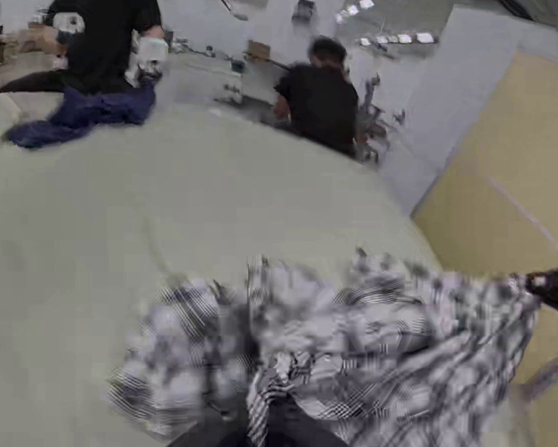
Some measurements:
- For this image, determine the depth of the spot at pixel 148,293. [meters]
= 0.296
- Is the distance from the camera to the spot at pixel 320,202 smaller than the distance from the camera to the spot at pixel 120,71? True or false?
= true
- what depth is the spot at pixel 80,297 at
[meters]
= 0.252
- Who's closer to the camera, the spot at pixel 66,262 or the spot at pixel 352,90?
= spot at pixel 66,262
